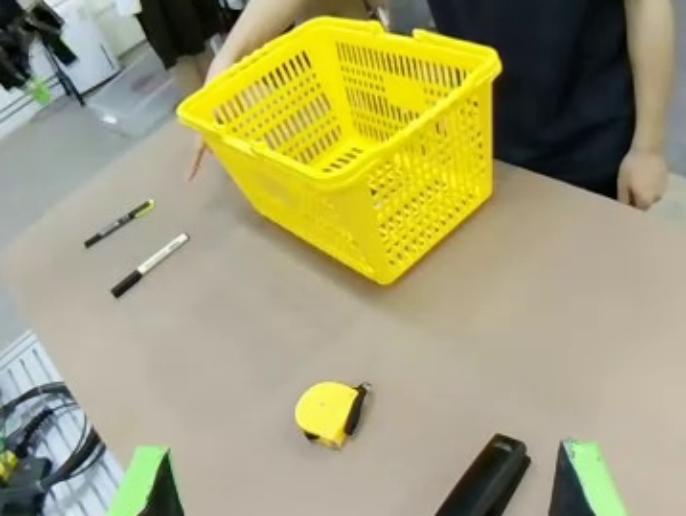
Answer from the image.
Question: Distance of the counter seen at (x=604, y=340) relative to the spot at (x=251, y=70)? Measure in metres. Format: JSON
Answer: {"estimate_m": 0.565}

Question: Report the depth value at the counter seen at (x=604, y=340). Measure in metres. Format: JSON
Answer: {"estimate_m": 0.634}

Question: Could you tell me how far apart the spot at (x=401, y=236) and the spot at (x=127, y=133) really are? Measure in metres. Format: JSON
Answer: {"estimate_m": 3.079}

Question: What is the true 3D distance from the spot at (x=6, y=46) to the spot at (x=411, y=484)? Measure in metres. Format: JSON
Answer: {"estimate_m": 0.649}

Question: I'd like to know which is nearer the camera: the spot at (x=127, y=133) or the spot at (x=411, y=484). Format: JSON
Answer: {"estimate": "spot at (x=411, y=484)"}

Question: If I'm looking through this camera, how far away is the spot at (x=401, y=236)? Measure in metres. Format: JSON
Answer: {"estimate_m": 0.744}

Question: Now find how far the spot at (x=560, y=87) is from the spot at (x=45, y=127). Measure in metres. Format: JSON
Answer: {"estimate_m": 3.836}

